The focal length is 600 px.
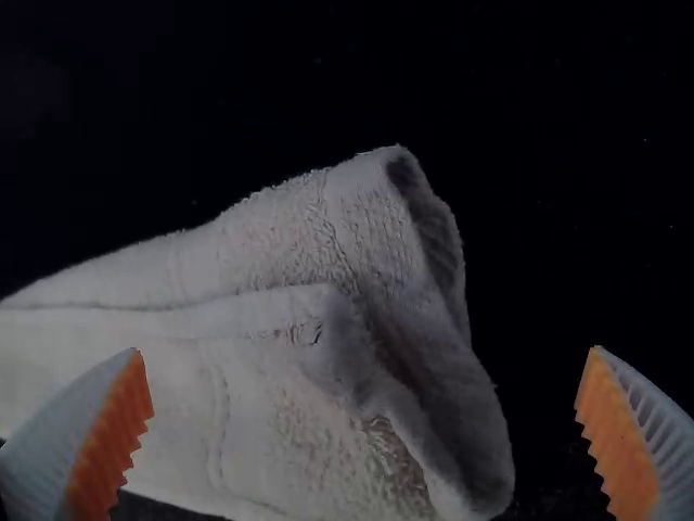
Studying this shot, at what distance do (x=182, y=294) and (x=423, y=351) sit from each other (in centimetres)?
8.3

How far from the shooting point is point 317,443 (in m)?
0.14

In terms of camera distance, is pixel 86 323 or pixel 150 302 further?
pixel 86 323

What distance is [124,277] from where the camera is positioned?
0.684ft

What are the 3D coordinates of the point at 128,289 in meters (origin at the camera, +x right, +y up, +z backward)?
(-0.083, -0.006, -0.205)

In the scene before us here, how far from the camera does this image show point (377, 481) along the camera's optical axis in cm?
12.5

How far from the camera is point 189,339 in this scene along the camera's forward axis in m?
0.17

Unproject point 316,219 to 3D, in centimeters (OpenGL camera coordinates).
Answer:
(-0.9, 1.2, -13.5)

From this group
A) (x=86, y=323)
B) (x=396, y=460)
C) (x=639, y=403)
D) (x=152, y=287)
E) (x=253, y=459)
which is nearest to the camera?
(x=639, y=403)

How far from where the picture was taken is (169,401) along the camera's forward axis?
0.608ft

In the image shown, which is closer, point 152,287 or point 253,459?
point 253,459

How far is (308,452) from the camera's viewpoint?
0.456ft

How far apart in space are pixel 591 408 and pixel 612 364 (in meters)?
0.01

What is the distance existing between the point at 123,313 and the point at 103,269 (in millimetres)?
29

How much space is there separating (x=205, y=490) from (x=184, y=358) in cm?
4.4

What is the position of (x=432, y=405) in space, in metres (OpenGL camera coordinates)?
(0.017, -0.029, -0.128)

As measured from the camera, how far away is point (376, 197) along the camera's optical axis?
124 millimetres

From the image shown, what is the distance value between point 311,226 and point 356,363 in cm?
3.8

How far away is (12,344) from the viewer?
12.27 inches

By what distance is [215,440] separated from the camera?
168mm

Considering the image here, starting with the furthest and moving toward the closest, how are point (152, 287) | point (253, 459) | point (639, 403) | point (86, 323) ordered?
point (86, 323)
point (152, 287)
point (253, 459)
point (639, 403)

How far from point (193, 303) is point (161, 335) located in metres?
0.02

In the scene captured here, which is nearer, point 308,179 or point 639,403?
point 639,403
